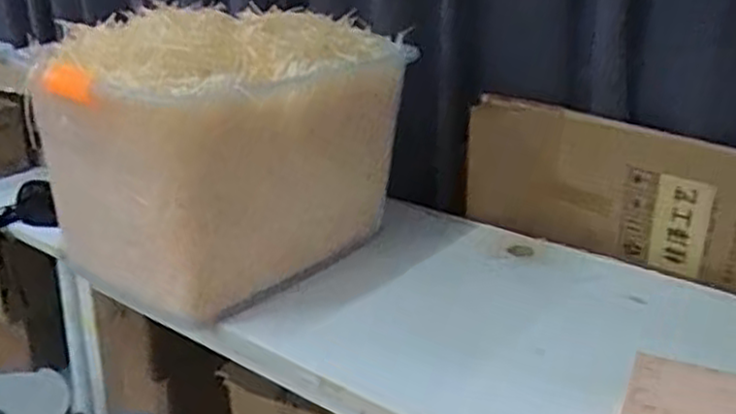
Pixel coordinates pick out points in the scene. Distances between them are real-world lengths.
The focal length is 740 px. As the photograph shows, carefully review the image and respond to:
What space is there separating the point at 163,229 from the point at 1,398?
2.049 feet

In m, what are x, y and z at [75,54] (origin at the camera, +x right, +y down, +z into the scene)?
(-0.516, -0.268, 1.295)

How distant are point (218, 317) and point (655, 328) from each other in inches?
35.86

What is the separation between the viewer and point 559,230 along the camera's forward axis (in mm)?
1834

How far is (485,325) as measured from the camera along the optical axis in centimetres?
147.1

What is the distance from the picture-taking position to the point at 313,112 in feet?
4.472

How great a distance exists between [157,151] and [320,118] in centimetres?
32.5

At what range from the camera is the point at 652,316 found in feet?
5.141

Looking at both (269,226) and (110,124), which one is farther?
(269,226)

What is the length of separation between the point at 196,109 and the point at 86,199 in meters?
0.348

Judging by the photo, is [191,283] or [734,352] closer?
[191,283]

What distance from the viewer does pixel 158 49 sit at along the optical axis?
1.243 meters

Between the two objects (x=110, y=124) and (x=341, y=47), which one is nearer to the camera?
(x=110, y=124)

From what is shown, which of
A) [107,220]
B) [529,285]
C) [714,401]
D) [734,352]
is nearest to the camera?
[714,401]

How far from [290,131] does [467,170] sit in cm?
79.5

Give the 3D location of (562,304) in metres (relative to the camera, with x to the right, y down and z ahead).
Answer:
(0.423, 0.212, 1.607)

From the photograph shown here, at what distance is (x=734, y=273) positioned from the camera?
1.478 m

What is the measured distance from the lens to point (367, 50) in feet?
4.889

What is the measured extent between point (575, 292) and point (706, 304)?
0.845ft

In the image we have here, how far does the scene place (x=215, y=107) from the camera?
1.150 m

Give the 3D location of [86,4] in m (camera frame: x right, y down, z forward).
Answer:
(-0.981, -0.707, 2.561)

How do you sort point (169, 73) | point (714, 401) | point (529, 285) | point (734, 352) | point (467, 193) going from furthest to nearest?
point (467, 193), point (529, 285), point (734, 352), point (169, 73), point (714, 401)

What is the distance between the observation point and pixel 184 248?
1.227m
